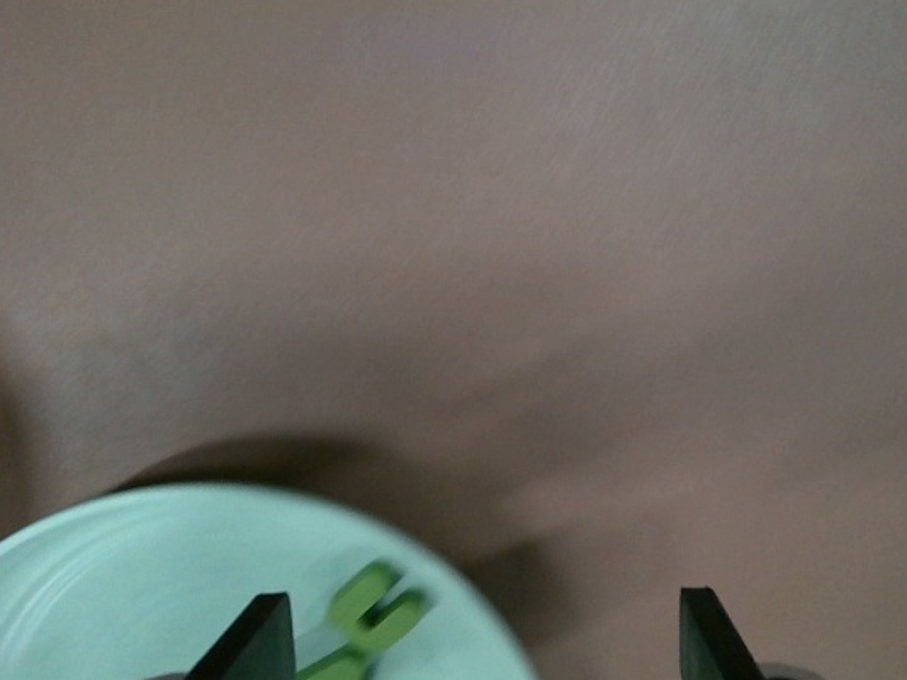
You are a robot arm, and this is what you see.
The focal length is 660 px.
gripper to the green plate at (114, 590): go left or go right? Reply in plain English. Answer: Horizontally, the green plate is offset from the gripper to the left.
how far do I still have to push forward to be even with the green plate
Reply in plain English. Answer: Along where the gripper points, the separation between its tips and the green plate is 4.2 centimeters.
